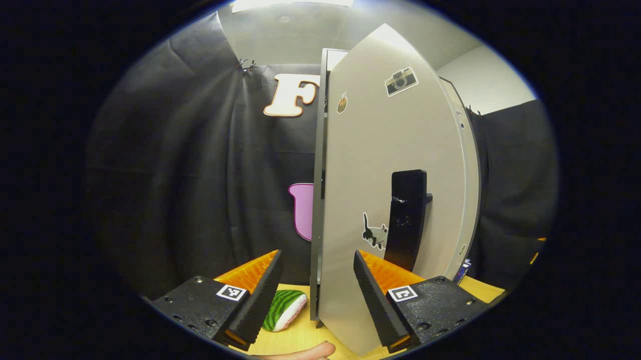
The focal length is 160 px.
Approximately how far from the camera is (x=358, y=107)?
0.23 m

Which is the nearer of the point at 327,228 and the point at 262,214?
the point at 327,228

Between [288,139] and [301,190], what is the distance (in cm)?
24.9

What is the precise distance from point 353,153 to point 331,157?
63 millimetres

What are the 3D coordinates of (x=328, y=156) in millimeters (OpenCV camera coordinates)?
(17, -59, 305)

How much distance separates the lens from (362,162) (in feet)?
0.71

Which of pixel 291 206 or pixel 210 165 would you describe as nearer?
pixel 210 165

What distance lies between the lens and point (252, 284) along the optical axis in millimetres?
76

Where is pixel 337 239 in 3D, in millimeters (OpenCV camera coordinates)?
(31, 108, 256)

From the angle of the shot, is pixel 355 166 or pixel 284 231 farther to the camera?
pixel 284 231

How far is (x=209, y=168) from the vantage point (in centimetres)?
48.5

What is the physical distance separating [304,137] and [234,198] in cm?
41.1

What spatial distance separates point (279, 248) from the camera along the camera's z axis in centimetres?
65.6

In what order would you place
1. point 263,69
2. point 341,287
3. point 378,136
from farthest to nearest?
point 263,69
point 341,287
point 378,136

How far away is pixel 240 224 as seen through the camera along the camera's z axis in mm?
596

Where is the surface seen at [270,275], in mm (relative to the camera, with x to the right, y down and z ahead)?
(-35, 74, 91)

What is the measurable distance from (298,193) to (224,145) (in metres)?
0.39

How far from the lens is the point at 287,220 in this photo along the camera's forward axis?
0.66 meters

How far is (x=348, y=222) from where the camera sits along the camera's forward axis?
0.776ft

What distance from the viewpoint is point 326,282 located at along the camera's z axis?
27.2 centimetres

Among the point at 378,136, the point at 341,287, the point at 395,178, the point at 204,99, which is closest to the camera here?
the point at 395,178

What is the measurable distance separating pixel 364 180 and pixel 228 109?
0.69 meters

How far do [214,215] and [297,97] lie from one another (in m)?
0.67
